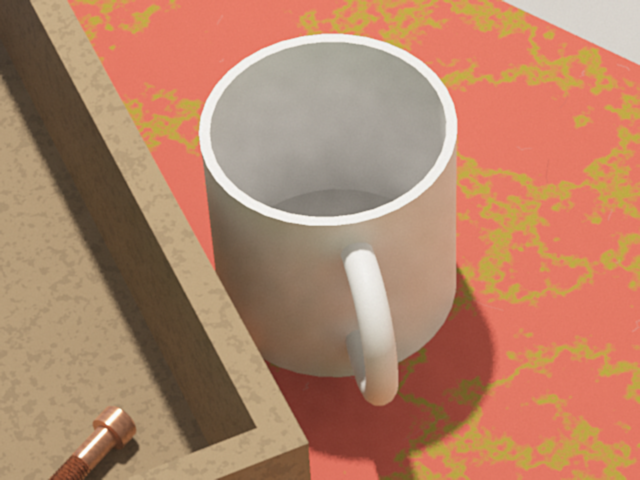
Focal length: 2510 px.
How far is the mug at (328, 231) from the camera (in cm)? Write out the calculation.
Real span ≈ 10.8 cm
Endpoints: (328, 35), (328, 376)
Span in pixels = 376 - 35 = 341 px
Distance from the camera = focal length × real span / span in pixels = 2510 × 10.8 / 341 = 79.5 cm
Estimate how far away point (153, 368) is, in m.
0.803
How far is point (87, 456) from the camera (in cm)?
77.0
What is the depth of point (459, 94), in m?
0.878
